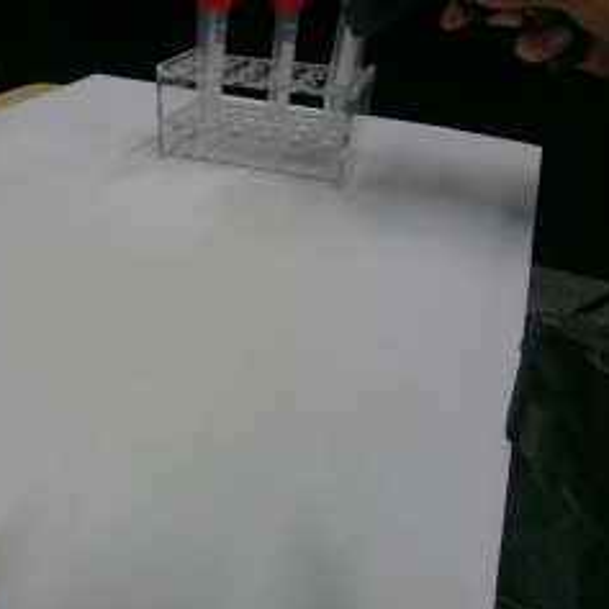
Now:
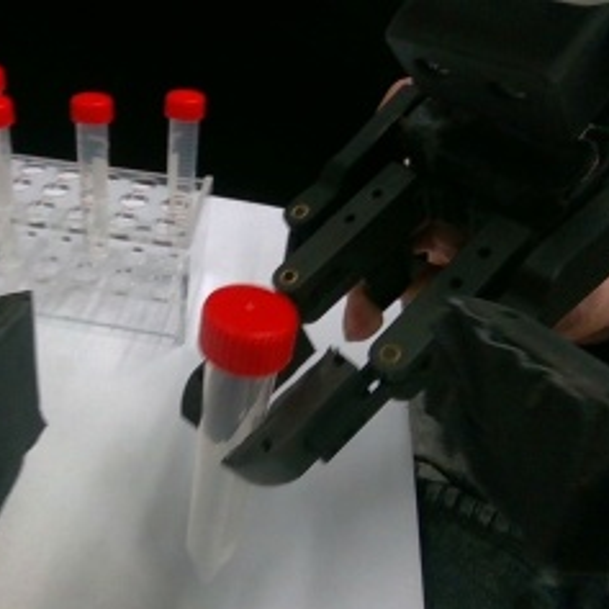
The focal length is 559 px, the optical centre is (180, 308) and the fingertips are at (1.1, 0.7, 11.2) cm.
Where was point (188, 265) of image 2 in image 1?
[350, 131]
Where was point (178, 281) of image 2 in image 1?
[342, 140]
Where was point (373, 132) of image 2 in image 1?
out of view
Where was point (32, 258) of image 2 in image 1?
[230, 123]
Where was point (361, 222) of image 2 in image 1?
out of view
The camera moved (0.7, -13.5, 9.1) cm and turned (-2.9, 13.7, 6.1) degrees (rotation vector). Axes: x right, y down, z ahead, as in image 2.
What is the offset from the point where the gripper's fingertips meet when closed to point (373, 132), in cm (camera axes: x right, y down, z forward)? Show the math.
Match in image 1: out of view, so can't triangulate
Estimated depth ~ 16.7 cm
Right of the camera = (x - centre x) * depth / focal length = (373 - 180) * 16.7 / 559 = 5.8 cm
Down from the camera = (y - centre y) * depth / focal length = (132 - 308) * 16.7 / 559 = -5.3 cm
From the fingertips = (right, down, depth) - fingertips = (5.8, -5.3, 16.7) - (1.1, 0.7, 11.2) = (4.7, -6.0, 5.5) cm
Between the fingers? no
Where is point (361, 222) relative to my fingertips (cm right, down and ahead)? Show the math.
Match in image 1: out of view, so can't triangulate
Estimated depth ~ 15.5 cm
Right of the camera = (x - centre x) * depth / focal length = (361 - 180) * 15.5 / 559 = 5.0 cm
Down from the camera = (y - centre y) * depth / focal length = (222 - 308) * 15.5 / 559 = -2.4 cm
From the fingertips = (right, down, depth) - fingertips = (5.0, -2.4, 15.5) - (1.1, 0.7, 11.2) = (3.9, -3.1, 4.3) cm
Between the fingers? no
